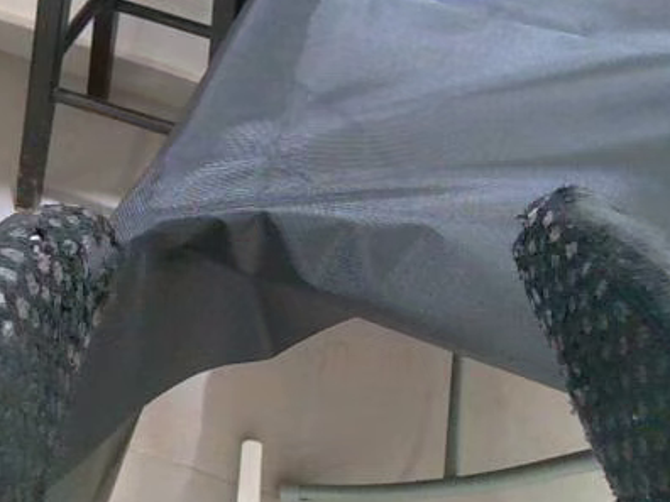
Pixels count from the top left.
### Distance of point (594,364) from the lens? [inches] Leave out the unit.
3.4

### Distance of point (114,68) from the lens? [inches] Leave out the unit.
43.2

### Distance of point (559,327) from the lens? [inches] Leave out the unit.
3.7

